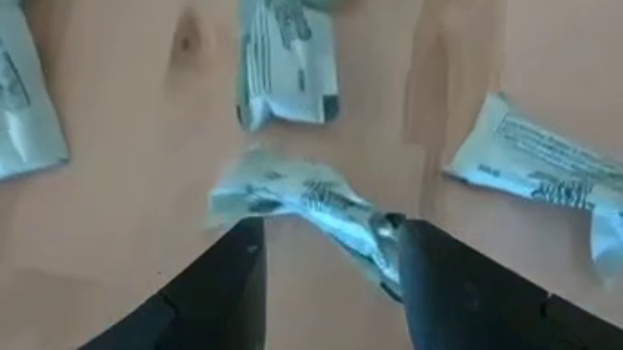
Question: Checking: how far is the point at 111,83 from my camera right now? Roughly is fine. Say it as you would aloud.
Answer: one hundred fifty-six millimetres

Question: Report the depth value at the point at 125,150. Roughly is fine. Say it as you would aloud.
Answer: one hundred fifty-two millimetres

Question: Tell me how far into the scene the point at 528,91 sits, measured from the camera. Roughly is fine. Say it as you would aloud.
Answer: one hundred fifty-one millimetres

Question: Tell me how far into the scene the point at 190,15 sits, measured from the camera. Roughly is fine. Say it as you would aloud.
Answer: one hundred fifty-eight millimetres

Question: How far is the point at 566,40 from me, looking through this camera? Roughly is fine. Say it as you would aloud.
Answer: one hundred fifty-three millimetres

Question: Is the point at 492,8 at less than 400 millimetres from the camera?
Answer: yes

